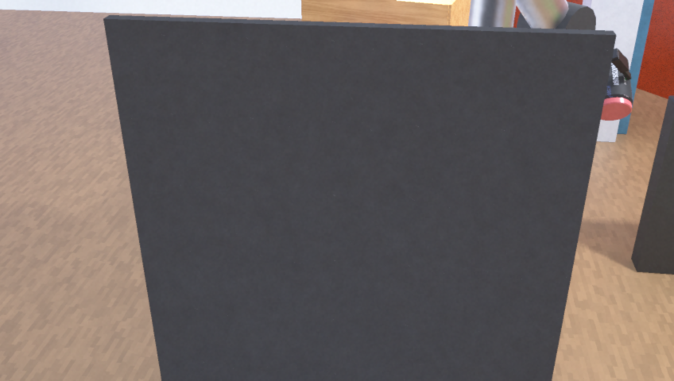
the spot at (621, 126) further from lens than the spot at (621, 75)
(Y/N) Y.
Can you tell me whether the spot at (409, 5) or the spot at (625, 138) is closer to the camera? The spot at (409, 5), I think.
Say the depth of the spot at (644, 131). Its depth is about 12.9 feet.
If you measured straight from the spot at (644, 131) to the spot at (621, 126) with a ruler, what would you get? Looks like 0.5 feet.
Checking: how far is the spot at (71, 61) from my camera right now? It's roughly 16.5 feet from the lens.
